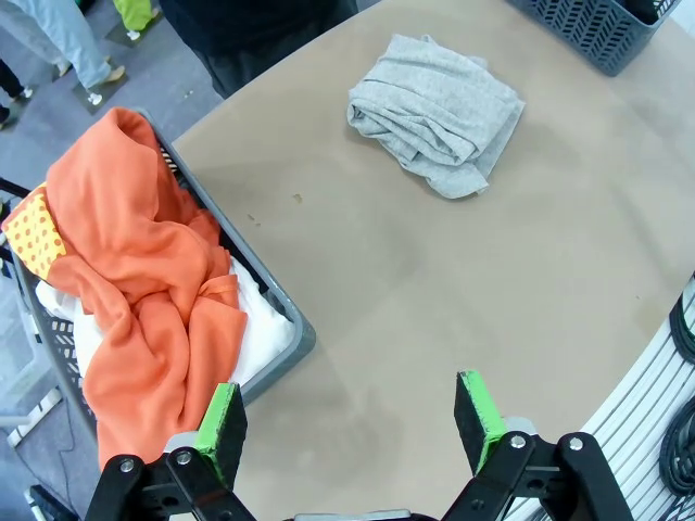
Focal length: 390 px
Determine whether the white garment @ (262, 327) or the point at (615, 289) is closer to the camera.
The white garment @ (262, 327)
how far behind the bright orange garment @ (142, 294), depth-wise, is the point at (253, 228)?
Roughly 14.8 centimeters
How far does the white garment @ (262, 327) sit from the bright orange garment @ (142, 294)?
Roughly 10.3 centimeters
